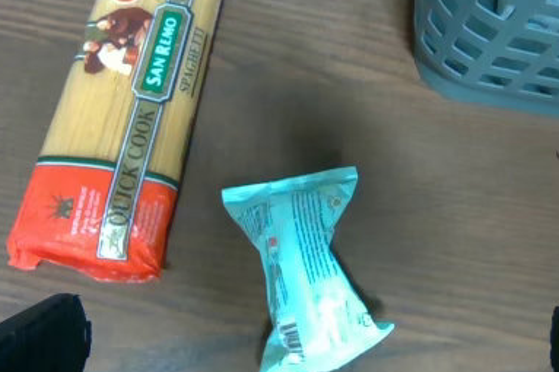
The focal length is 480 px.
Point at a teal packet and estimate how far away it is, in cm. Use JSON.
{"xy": [286, 210], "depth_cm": 27.8}
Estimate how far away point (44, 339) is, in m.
0.082
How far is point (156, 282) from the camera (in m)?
0.292
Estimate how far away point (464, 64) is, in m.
0.326
